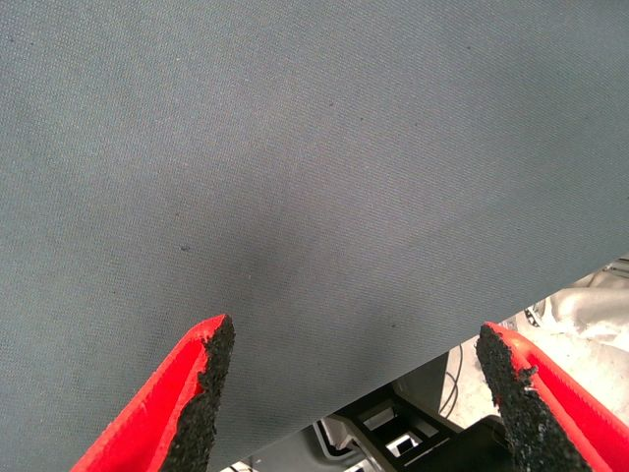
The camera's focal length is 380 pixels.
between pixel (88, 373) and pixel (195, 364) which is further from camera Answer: Pixel (88, 373)
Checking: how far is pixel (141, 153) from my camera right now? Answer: Roughly 12.7 cm
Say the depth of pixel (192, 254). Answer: Roughly 13.6 cm
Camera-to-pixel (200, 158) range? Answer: Roughly 13.3 cm
